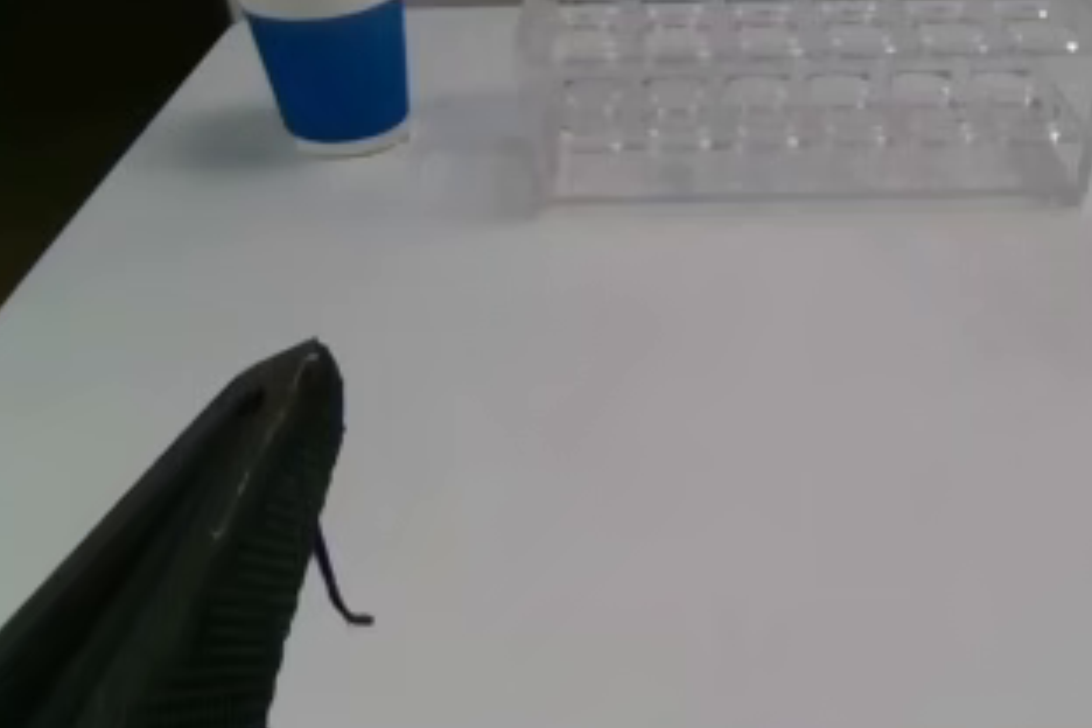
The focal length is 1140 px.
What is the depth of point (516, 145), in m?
0.532
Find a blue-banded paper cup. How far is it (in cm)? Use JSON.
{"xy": [323, 5], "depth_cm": 47.7}
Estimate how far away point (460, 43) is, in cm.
62.7
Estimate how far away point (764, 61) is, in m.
0.455
